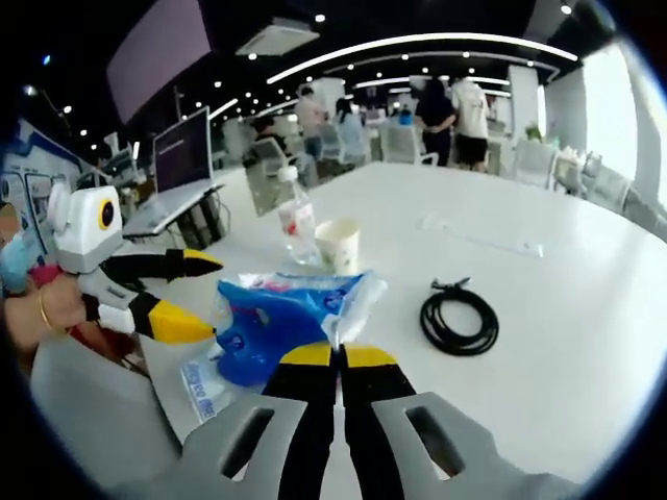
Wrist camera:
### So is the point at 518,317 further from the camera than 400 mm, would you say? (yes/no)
No

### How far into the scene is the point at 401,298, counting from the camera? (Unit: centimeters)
29.9 cm

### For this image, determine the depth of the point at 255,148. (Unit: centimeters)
249.6 cm

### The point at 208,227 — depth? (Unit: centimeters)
75.7 cm

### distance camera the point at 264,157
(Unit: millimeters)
2595 mm

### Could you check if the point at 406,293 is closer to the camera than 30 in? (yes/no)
Yes

